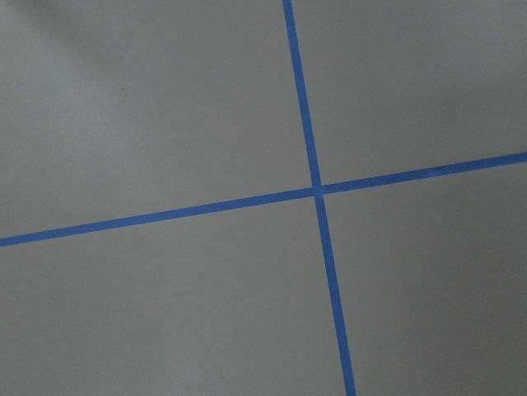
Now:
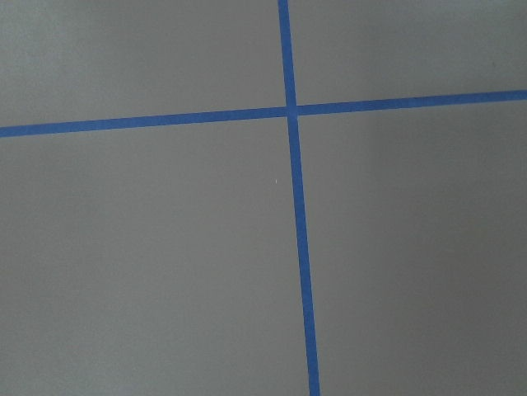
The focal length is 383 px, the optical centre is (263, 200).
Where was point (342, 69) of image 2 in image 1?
[360, 149]
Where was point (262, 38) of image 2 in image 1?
[286, 130]
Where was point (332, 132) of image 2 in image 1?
[356, 206]
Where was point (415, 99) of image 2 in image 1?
[432, 169]
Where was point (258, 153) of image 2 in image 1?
[290, 230]
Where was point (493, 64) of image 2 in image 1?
[506, 129]
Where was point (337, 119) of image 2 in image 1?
[359, 194]
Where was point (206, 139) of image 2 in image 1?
[244, 221]
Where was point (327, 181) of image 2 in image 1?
[355, 251]
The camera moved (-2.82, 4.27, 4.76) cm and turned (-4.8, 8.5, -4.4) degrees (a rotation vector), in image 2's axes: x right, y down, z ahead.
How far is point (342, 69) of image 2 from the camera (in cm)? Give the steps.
Same point in image 1: (360, 149)
Lens distortion: small
Corrected for the turn = (360, 149) rotated by (4.8, -8.5, 4.4) degrees = (307, 123)
Disparity in y = 123 - 69 = 54 px
Pixels from centre = 123 - 200 = -77 px
Depth = (focal length * move down - pixels from centre * move ahead) / disparity = (383 * 4.27 - (-77) * 4.76) / 54 = (1635.41 - (-366.52)) / 54 = 2001.93 / 54 = 37.1 cm
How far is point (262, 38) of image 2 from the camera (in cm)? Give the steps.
Same point in image 1: (286, 130)
Lens distortion: small
Corrected for the turn = (286, 130) rotated by (4.8, -8.5, 4.4) degrees = (236, 96)
Disparity in y = 96 - 38 = 58 px
Pixels from centre = 96 - 200 = -104 px
Depth = (focal length * move down - pixels from centre * move ahead) / disparity = (383 * 4.27 - (-104) * 4.76) / 58 = (1635.41 - (-495.04)) / 58 = 2130.45 / 58 = 36.7 cm
